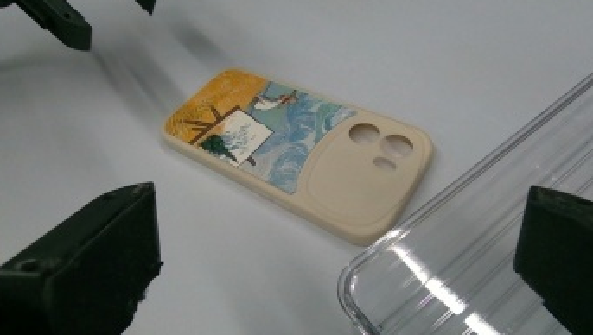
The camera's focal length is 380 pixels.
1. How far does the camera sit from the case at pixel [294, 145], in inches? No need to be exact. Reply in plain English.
It's about 9 inches away.
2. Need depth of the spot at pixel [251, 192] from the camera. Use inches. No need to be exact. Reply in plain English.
Looks like 9 inches.
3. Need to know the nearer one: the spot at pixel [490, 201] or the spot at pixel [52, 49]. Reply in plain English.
The spot at pixel [490, 201] is nearer.
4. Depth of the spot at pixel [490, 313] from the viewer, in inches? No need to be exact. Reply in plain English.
It's about 6 inches away.
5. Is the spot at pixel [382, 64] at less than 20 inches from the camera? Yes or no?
yes
